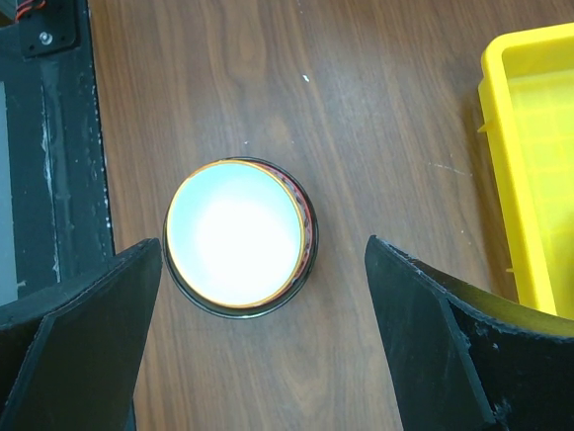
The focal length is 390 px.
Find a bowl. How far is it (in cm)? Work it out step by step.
Position in the image: (233, 233)
Endpoints: (240, 158), (240, 317)
Size in the image = 317 - 158 = 159 px
True size: about 12.2 cm
Depth = focal length * true size / size in the image = 390 * 12.2 / 159 = 29.9 cm
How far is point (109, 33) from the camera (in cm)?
43.9
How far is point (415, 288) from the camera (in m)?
0.099
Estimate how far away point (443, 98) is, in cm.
36.6
